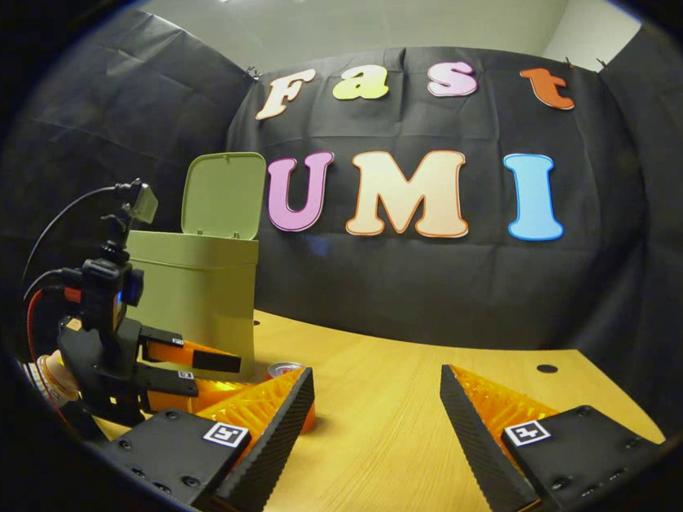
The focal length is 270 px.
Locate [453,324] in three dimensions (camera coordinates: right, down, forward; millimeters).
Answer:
(323, 233, 690)

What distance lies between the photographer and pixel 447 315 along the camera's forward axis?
0.698 metres

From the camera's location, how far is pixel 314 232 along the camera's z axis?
905 millimetres

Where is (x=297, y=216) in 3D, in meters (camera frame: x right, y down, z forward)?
(-0.165, -0.165, 0.941)

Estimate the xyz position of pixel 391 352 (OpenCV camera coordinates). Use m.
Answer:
(0.132, 0.302, 0.660)

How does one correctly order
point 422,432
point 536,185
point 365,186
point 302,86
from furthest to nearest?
point 302,86 → point 365,186 → point 536,185 → point 422,432

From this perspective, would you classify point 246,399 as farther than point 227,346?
No

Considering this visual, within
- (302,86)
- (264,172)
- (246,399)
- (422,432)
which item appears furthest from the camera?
(302,86)

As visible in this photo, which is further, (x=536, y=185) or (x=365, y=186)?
(x=365, y=186)

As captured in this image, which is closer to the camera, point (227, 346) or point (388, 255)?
point (227, 346)

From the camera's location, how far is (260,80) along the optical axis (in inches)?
46.41

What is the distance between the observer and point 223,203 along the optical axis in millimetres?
502

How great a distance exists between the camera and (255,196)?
0.501 meters

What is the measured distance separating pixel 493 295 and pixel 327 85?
119.8 centimetres

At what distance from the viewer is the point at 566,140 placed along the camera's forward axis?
1.679 feet

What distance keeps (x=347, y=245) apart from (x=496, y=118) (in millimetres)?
718

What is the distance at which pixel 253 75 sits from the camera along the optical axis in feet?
3.785

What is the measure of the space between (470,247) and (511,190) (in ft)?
0.784

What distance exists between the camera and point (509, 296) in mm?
613

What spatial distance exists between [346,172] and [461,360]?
76.0cm

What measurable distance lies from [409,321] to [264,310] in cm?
59.9

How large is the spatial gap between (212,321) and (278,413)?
281mm

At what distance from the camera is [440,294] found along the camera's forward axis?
2.323ft
